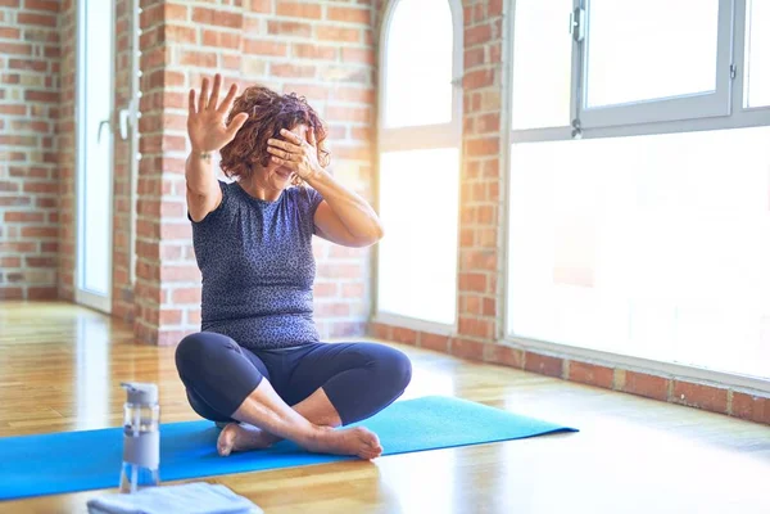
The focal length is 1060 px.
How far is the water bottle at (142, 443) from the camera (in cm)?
198.5
